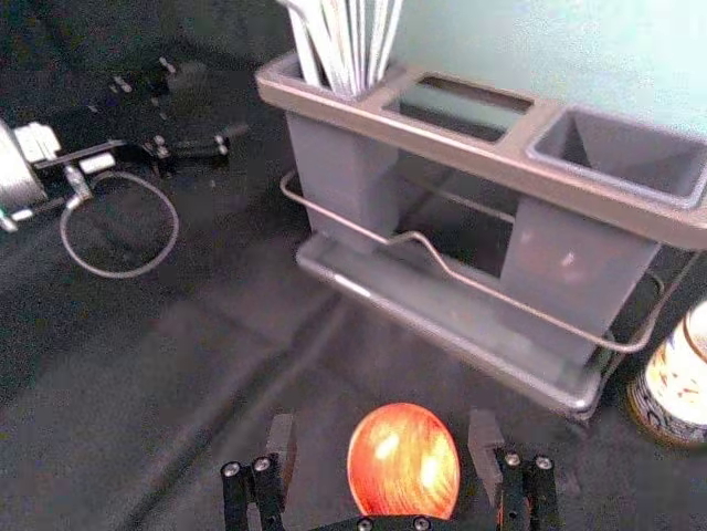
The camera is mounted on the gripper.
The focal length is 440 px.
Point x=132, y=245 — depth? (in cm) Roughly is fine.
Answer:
It's 40 cm away.
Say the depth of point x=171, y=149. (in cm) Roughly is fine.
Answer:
32 cm or so.
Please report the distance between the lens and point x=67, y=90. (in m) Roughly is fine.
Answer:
The camera is 0.63 m from point x=67, y=90.
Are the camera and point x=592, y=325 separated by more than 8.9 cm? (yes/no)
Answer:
Yes.
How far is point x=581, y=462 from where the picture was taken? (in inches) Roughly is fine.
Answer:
I'd estimate 10 in.
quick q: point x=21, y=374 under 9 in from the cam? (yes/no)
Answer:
No.
